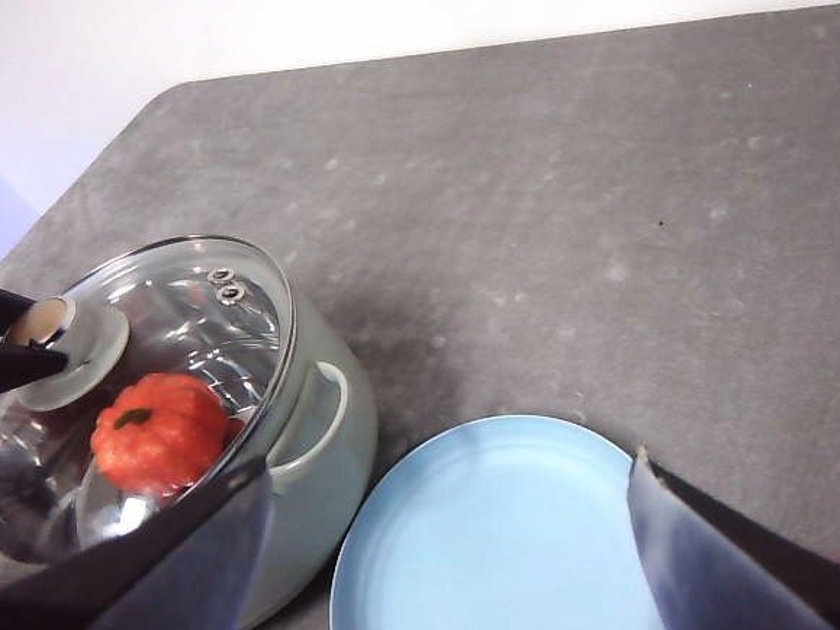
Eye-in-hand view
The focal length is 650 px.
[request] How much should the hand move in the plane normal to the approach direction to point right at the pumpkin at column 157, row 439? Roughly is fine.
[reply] 17 centimetres left; 12 centimetres down
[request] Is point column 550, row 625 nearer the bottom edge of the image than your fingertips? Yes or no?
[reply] yes
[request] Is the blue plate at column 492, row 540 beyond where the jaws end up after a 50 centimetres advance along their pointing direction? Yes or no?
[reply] no
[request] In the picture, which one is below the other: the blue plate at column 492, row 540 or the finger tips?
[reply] the blue plate at column 492, row 540
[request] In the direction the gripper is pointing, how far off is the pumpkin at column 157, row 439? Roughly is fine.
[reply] 23 centimetres
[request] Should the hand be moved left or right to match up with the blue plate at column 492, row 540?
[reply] right
